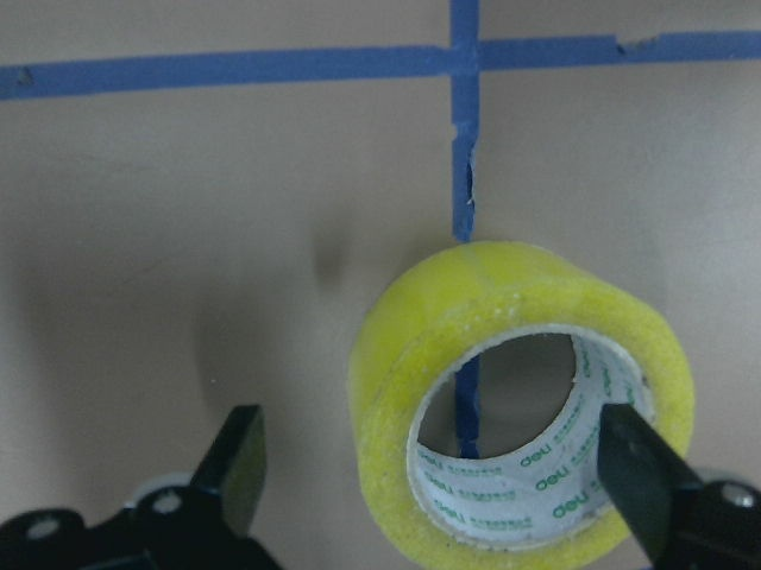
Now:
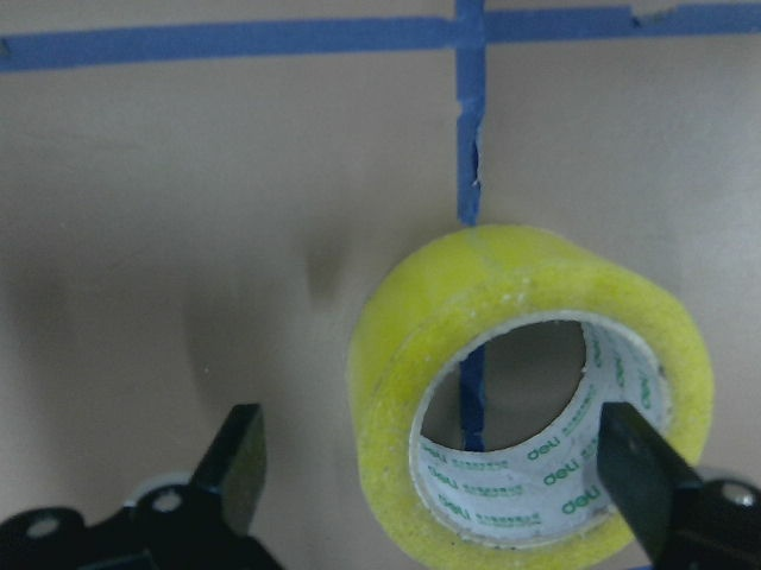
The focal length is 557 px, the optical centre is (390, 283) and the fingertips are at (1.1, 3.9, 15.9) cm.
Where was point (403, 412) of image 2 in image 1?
[401, 420]
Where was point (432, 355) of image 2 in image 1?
[428, 366]
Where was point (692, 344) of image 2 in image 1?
[673, 356]
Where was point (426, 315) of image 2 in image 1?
[422, 328]
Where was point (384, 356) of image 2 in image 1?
[383, 367]
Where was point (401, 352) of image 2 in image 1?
[399, 363]
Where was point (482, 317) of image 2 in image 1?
[475, 330]
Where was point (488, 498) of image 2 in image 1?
[482, 502]
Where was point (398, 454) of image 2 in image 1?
[397, 460]
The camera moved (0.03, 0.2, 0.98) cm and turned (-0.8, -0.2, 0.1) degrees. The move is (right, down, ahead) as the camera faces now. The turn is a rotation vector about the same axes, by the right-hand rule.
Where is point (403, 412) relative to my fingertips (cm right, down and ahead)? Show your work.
In image 1: (401, 420)
Lens distortion: small
Corrected for the turn = (401, 420) rotated by (0.8, 0.2, -0.1) degrees = (403, 412)
Shift in x = 403 - 403 = 0 px, too small to triangulate
Estimated depth ≈ 15.9 cm
Right of the camera = (x - centre x) · depth / focal length = (403 - 390) · 15.9 / 557 = 0.4 cm
Down from the camera = (y - centre y) · depth / focal length = (412 - 283) · 15.9 / 557 = 3.7 cm
Offset = (right, down, depth) - fingertips = (0.4, 3.7, 15.9) - (1.1, 3.9, 15.9) = (-0.7, -0.2, 0.0) cm
If I closed now, would that point be between the fingertips? yes
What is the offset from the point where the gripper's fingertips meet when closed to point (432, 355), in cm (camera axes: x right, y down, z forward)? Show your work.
In image 1: (428, 366)
Lens distortion: small
Corrected for the turn = (428, 366) rotated by (0.8, 0.2, -0.1) degrees = (430, 358)
Shift in y = 358 - 355 = 3 px, too small to triangulate
Estimated depth ≈ 15.5 cm
Right of the camera = (x - centre x) · depth / focal length = (432 - 390) · 15.5 / 557 = 1.2 cm
Down from the camera = (y - centre y) · depth / focal length = (355 - 283) · 15.5 / 557 = 2.0 cm
Offset = (right, down, depth) - fingertips = (1.2, 2.0, 15.5) - (1.1, 3.9, 15.9) = (0.1, -1.9, -0.4) cm
If I closed now, would that point be between the fingertips? no
